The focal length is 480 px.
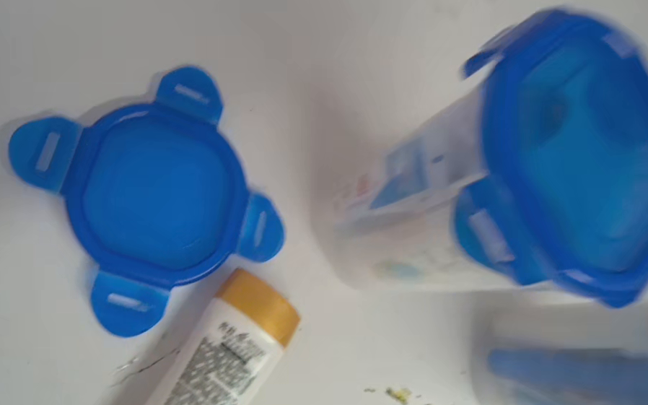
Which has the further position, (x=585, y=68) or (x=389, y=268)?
(x=389, y=268)

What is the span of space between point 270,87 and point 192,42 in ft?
0.163

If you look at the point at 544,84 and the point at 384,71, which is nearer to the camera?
the point at 544,84

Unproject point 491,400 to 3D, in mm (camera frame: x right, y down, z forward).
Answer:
(100, 113, 301)

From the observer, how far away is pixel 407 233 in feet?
0.681

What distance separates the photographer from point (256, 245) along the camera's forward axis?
256 millimetres

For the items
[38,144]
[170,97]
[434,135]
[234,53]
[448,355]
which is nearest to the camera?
[434,135]

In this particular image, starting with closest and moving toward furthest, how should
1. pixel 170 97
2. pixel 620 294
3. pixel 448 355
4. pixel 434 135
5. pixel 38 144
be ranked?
1. pixel 620 294
2. pixel 434 135
3. pixel 38 144
4. pixel 170 97
5. pixel 448 355

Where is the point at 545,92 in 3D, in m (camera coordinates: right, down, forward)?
(0.069, -0.032, 0.162)

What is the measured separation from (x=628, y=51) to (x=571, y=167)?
45 millimetres

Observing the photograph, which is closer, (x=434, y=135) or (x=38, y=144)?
(x=434, y=135)

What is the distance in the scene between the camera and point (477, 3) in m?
0.369

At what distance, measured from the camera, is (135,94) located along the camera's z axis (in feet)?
0.808

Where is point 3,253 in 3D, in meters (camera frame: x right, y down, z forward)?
(-0.145, 0.022, 0.206)

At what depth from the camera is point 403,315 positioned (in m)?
0.292

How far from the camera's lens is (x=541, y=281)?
6.19 inches

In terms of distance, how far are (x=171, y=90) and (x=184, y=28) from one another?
3.7 cm

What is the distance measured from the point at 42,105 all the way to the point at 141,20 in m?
0.068

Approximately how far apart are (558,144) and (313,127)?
15.3 centimetres

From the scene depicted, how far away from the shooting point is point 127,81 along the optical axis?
0.246 metres

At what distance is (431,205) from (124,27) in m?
0.181

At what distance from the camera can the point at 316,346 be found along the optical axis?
0.868ft

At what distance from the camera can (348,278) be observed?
0.273 metres
